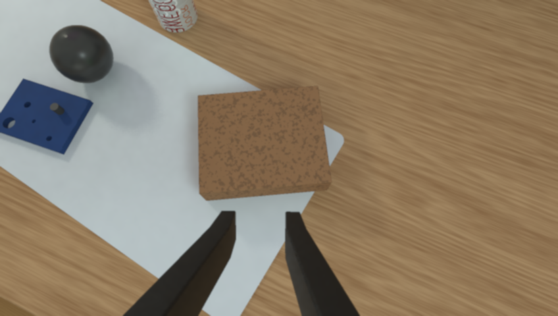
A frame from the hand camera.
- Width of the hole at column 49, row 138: 7 millimeters
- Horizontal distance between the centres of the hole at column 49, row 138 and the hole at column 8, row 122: 56 millimeters
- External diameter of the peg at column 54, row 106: 10 millimeters
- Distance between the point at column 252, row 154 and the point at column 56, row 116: 247 millimeters
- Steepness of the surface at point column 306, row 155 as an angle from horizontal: 0°
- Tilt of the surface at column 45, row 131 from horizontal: 0°
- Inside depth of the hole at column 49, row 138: 5 millimeters
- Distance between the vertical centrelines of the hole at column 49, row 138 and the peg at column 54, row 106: 36 millimeters
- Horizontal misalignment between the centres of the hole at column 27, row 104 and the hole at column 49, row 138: 57 millimeters
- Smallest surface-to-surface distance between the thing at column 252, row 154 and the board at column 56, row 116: 139 millimeters
